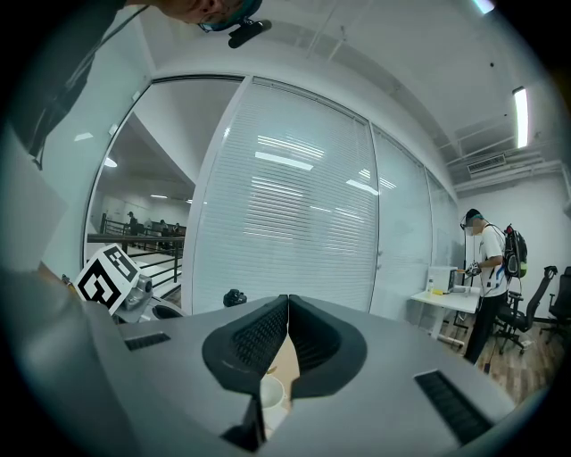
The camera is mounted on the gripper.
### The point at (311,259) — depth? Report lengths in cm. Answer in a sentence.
In this image, the depth of the point at (311,259) is roughly 70.0 cm.

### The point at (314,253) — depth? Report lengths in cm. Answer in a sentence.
In this image, the depth of the point at (314,253) is roughly 70.8 cm.

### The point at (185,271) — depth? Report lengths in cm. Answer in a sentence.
In this image, the depth of the point at (185,271) is roughly 51.0 cm.

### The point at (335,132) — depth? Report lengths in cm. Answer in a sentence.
In this image, the depth of the point at (335,132) is roughly 84.3 cm.

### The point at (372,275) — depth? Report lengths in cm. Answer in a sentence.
In this image, the depth of the point at (372,275) is roughly 81.3 cm.

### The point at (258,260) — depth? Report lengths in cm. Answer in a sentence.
In this image, the depth of the point at (258,260) is roughly 62.6 cm.

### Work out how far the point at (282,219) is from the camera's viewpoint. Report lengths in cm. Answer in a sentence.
The point at (282,219) appears at a camera distance of 67.6 cm.

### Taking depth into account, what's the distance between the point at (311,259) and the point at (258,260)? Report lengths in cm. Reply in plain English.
Straight-line distance, the point at (311,259) to the point at (258,260): 27.9 cm.

